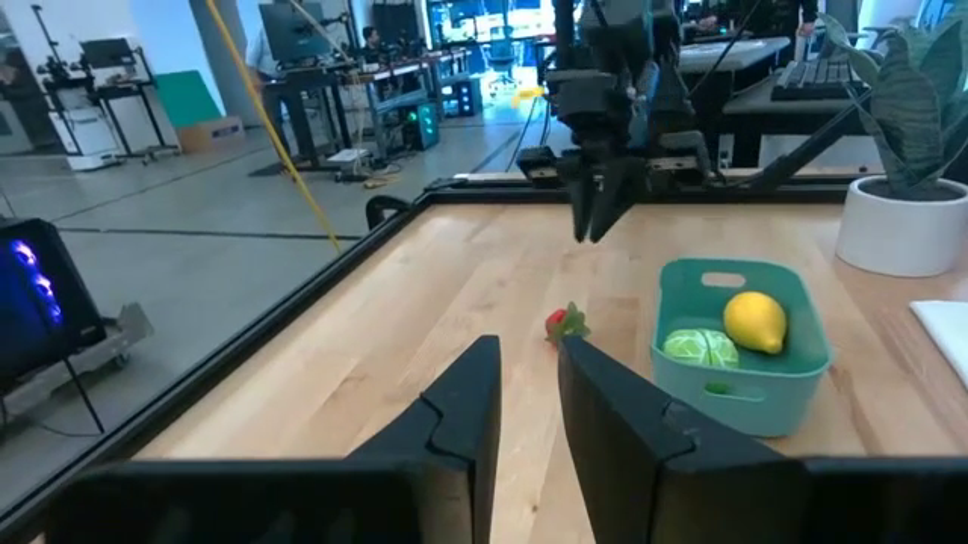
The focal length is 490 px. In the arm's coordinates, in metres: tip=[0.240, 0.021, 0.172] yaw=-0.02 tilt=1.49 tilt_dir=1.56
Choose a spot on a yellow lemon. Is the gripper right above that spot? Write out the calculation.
Yellow lemon: at (753, 318)
Where the gripper would land: below the picture
Gap right in the picture ≈ 0.179 m
Gap up in the picture ≈ 0.237 m
Picture right, in the arm's axes = (cos(yaw), sin(yaw)) = (cos(-0.02), sin(-0.02)) = (1.000, -0.020)
Picture up, in the arm's axes = (-sin(yaw), cos(yaw)) = (0.020, 1.000)
Move = gap right * picture right + gap up * picture up = 0.179 * (1.000, -0.020) + 0.237 * (0.020, 1.000) = (0.184, 0.233) m
Target = tip + move = (0.240, 0.021) + (0.184, 0.233) = (0.424, 0.254) m
Length of the move = sqrt(0.184^2 + 0.233^2) = 0.297 m
Lined up (within 0.02 m)? 0.297 >= 0.02, so no
